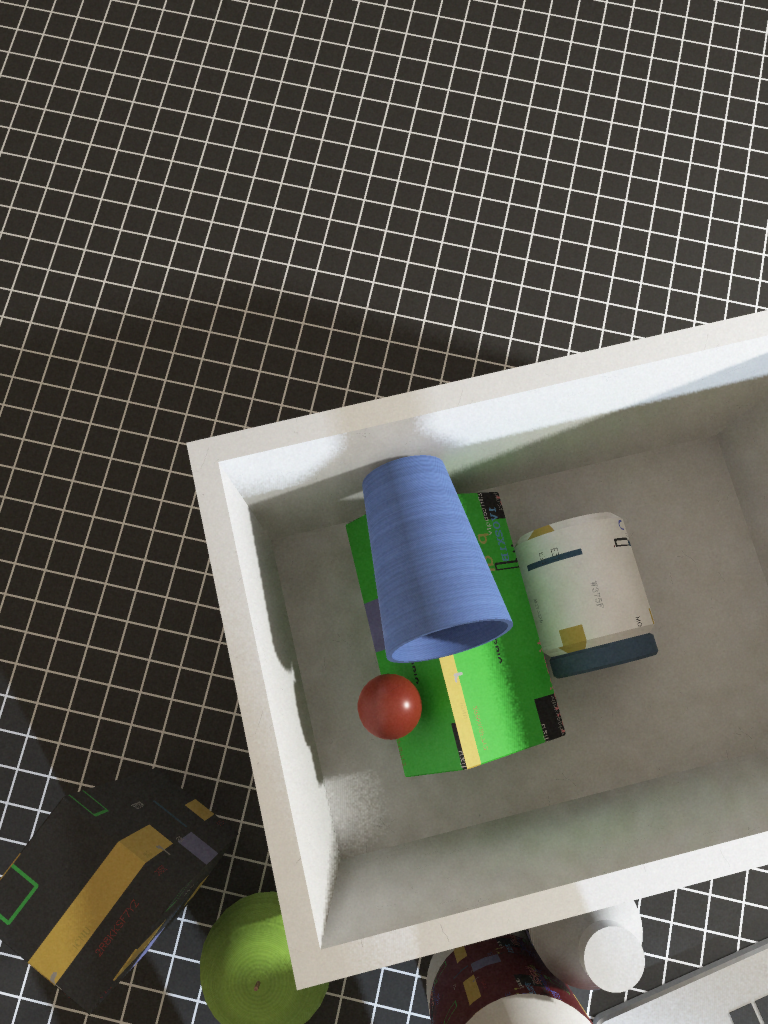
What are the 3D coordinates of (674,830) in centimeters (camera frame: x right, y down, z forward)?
(14.9, 16.4, 43.8)

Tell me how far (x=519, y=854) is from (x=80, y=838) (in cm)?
23.3

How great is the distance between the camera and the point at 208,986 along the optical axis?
0.519 meters

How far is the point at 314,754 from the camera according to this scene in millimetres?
580

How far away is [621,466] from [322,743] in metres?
0.306

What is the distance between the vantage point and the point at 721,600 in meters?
0.633

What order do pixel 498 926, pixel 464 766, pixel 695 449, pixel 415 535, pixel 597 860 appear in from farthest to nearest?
1. pixel 695 449
2. pixel 464 766
3. pixel 415 535
4. pixel 597 860
5. pixel 498 926

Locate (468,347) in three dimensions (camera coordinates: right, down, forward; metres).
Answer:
(0.067, -0.131, 0.678)

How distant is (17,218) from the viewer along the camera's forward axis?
27.54 inches

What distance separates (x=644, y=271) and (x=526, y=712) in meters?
0.375

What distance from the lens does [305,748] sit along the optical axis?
0.528 meters

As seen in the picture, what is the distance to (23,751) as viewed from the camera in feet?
2.000

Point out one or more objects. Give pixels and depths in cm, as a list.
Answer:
- box (107, 880): 42.0 cm
- ball (389, 706): 50.8 cm

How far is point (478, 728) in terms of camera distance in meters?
0.521

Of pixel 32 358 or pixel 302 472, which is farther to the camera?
pixel 32 358

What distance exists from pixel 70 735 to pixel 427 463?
33.5cm

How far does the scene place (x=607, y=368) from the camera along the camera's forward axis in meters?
0.441

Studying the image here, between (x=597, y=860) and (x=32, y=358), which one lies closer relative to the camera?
(x=597, y=860)
